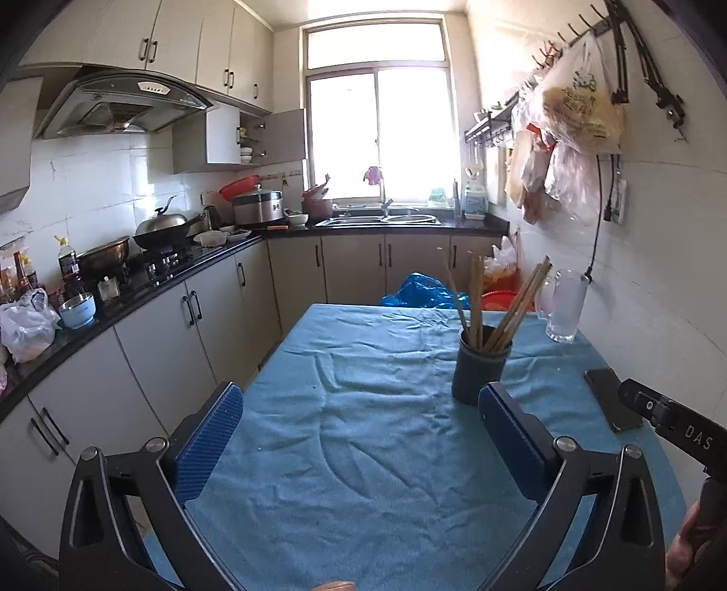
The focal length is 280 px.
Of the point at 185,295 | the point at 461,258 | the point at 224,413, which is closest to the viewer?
the point at 224,413

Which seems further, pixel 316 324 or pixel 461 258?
pixel 461 258

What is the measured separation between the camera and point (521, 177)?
89.3 centimetres

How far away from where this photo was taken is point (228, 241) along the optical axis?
1.407m

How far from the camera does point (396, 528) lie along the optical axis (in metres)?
0.222

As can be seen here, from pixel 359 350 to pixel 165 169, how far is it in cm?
165.8

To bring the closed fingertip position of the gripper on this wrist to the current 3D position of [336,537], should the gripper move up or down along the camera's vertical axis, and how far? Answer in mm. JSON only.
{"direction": "down", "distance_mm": 206}

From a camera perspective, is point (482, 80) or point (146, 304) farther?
point (482, 80)

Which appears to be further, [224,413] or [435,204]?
[435,204]

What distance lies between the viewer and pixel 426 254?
152.9 cm

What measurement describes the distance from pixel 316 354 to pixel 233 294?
980mm

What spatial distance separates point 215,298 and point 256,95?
149.1 centimetres

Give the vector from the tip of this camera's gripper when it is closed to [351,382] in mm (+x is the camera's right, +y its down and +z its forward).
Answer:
(-16, 98, 324)

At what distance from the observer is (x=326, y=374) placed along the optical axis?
1.557 feet

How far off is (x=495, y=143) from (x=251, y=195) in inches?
59.75

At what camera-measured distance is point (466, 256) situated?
1491 mm

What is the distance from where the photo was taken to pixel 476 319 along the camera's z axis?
40.4 cm

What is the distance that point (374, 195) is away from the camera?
6.724 ft

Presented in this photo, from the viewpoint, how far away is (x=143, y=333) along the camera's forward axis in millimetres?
743

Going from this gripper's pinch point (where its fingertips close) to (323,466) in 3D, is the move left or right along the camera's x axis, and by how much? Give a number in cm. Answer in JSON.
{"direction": "left", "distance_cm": 4.7}

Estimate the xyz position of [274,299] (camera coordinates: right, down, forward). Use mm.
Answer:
(-577, -23, 1806)

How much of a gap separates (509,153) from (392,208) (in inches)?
38.78

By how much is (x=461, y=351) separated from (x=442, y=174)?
189.8 centimetres

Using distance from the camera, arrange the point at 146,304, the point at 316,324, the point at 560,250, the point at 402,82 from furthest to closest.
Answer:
1. the point at 402,82
2. the point at 560,250
3. the point at 146,304
4. the point at 316,324

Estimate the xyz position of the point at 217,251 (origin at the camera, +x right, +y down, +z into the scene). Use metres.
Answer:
(-0.704, -0.253, 1.232)

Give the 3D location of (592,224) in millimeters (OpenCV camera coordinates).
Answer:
(654, -221, 564)

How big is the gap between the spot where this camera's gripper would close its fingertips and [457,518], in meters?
0.243
